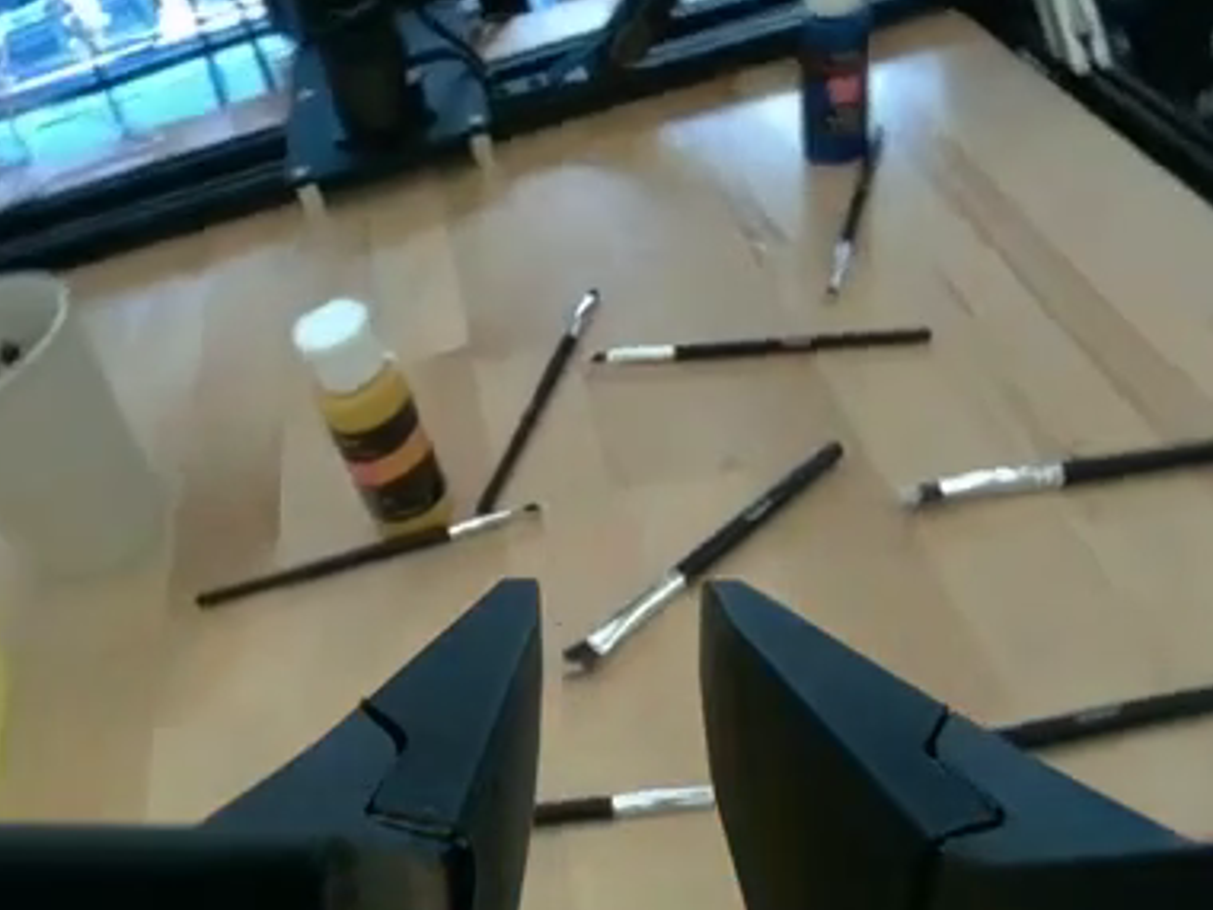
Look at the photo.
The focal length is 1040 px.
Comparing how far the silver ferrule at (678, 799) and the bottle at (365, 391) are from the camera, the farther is the bottle.
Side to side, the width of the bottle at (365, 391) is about 3.2 cm.
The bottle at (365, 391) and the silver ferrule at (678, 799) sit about 17.1 cm from each other.
